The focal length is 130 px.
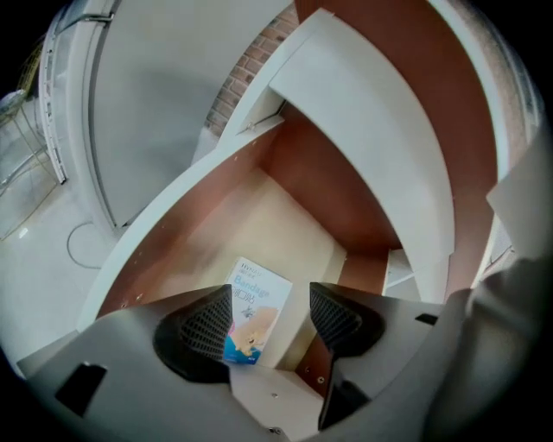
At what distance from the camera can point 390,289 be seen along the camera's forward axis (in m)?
0.172

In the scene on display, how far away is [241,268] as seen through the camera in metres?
0.156

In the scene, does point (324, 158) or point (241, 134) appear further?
point (324, 158)

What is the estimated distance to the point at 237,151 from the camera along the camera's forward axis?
3.88 inches

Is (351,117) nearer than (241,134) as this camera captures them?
Yes

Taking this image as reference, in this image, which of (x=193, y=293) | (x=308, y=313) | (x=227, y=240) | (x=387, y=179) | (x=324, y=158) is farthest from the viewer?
(x=308, y=313)

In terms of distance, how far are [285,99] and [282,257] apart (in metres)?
0.216

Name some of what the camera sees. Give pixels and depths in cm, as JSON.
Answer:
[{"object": "open brown-walled wooden drawer", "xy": [290, 220], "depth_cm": 22.4}]

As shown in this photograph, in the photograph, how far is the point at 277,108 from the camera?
12.3cm

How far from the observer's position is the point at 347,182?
0.156 metres

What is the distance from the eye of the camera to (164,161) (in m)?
0.205

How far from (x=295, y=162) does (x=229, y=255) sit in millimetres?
160

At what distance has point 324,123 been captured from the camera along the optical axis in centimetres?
7.5

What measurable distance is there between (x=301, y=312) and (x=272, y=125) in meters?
0.279

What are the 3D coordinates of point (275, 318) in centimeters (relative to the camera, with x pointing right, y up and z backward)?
(0.0, -13.2, -15.2)

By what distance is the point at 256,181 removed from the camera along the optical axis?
0.210 m

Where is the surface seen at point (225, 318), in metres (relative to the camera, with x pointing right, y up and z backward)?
(-0.034, -0.067, -0.075)

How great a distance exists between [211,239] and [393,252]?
306 mm
